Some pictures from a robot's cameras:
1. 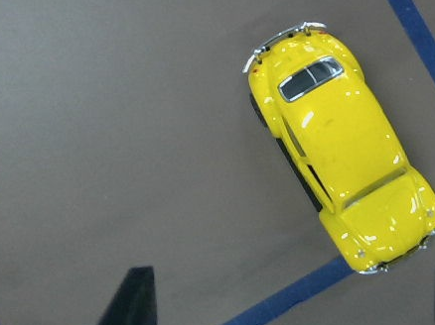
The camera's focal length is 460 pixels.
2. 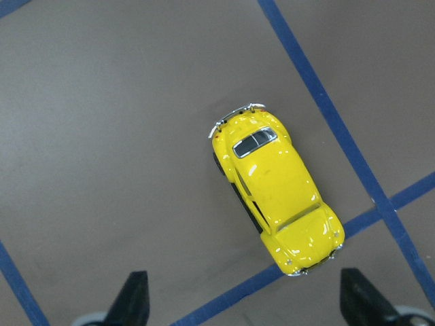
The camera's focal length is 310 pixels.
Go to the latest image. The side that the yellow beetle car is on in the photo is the right.
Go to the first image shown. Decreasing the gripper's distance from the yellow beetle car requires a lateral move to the right.
